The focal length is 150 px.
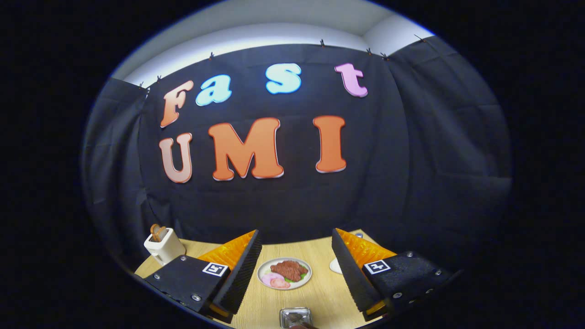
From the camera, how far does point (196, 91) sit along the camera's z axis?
59.6cm

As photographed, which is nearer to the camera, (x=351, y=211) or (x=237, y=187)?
(x=237, y=187)

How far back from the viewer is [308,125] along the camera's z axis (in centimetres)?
64.3

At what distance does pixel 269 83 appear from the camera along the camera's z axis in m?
0.606

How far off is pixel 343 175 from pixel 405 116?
0.552 metres

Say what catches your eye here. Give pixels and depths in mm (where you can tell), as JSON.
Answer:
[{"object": "cream-white toaster", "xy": [164, 246]}, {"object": "pale wood-grain table", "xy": [319, 292]}, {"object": "round white plate", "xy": [284, 273], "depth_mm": 415}]

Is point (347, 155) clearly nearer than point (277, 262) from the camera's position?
No

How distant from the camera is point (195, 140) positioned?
63.4 centimetres

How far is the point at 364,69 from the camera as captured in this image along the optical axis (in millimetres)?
595

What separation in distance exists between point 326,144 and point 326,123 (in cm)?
11.2

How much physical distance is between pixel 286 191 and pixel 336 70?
76.5cm

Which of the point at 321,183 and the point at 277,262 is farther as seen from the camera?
the point at 321,183

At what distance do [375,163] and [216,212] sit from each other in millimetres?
894

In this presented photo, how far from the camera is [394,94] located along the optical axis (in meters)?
0.606

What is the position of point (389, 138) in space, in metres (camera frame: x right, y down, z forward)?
(0.489, -0.192, 0.662)

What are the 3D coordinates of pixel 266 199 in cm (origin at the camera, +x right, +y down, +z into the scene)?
(-14.2, 16.6, 70.2)

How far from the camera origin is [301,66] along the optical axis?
0.594 metres

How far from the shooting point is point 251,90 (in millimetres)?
608
